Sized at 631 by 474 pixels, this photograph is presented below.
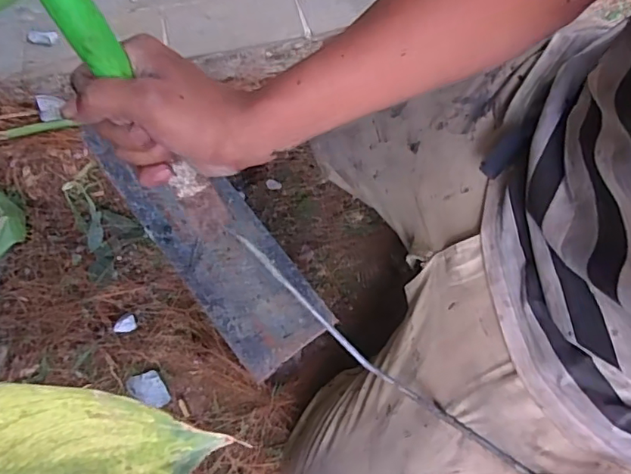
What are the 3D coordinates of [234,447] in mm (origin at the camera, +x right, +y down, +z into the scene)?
(-100, 262, 673)

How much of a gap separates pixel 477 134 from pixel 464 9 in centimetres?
17.8

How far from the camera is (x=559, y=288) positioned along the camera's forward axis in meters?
0.412

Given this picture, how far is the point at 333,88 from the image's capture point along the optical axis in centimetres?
36.2

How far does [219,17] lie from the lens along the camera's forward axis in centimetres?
79.8

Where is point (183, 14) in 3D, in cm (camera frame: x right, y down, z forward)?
(-19.5, -32.9, 79.8)

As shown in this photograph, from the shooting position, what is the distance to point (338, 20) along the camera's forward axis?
800 millimetres

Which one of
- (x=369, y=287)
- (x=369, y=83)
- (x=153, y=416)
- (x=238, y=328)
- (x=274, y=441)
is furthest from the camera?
(x=369, y=287)

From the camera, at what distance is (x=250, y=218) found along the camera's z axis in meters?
0.567

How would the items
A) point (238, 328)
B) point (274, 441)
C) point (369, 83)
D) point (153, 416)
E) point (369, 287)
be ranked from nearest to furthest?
point (153, 416), point (369, 83), point (238, 328), point (274, 441), point (369, 287)

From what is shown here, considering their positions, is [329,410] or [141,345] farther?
[141,345]

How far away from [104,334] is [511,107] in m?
0.552

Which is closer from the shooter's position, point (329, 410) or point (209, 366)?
point (329, 410)

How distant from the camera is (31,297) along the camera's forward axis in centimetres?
70.6

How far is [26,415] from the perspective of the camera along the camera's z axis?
163mm

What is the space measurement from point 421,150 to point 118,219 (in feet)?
1.438

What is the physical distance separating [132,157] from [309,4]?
21.00 inches

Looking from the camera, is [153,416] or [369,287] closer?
[153,416]

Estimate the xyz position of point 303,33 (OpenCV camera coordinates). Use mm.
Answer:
(-17, -297, 790)

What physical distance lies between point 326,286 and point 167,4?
1.578 ft

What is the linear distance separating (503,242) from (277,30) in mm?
502

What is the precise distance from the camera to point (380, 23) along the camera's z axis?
366 mm

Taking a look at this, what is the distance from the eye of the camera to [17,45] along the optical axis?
2.543ft
